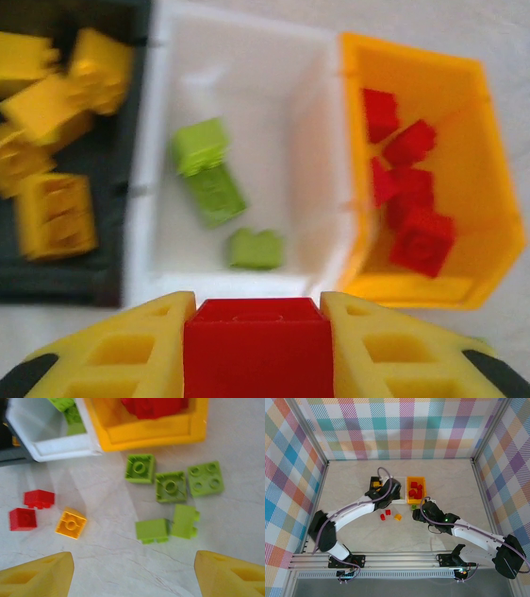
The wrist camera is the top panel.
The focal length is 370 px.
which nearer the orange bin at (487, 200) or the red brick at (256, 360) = red brick
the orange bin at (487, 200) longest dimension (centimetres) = 18
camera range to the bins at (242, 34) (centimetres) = 24
